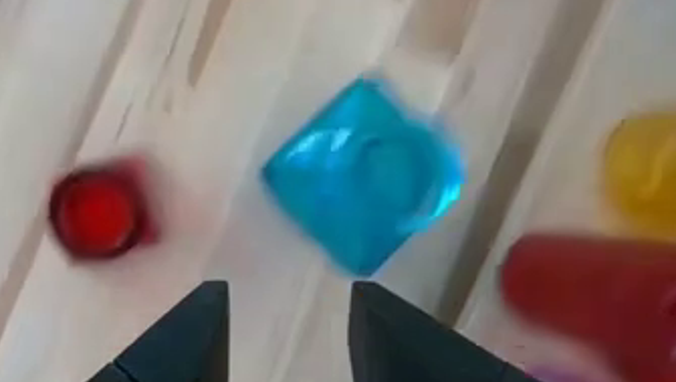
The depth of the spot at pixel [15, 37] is 0.329 m.
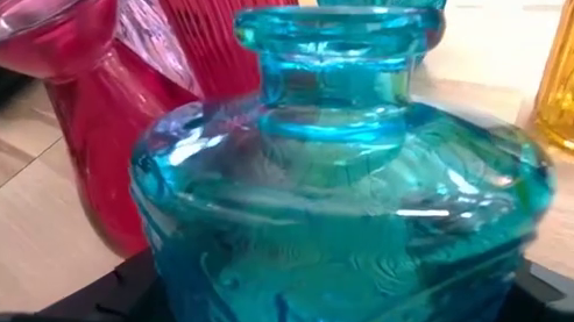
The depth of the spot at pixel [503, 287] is 0.065 m.
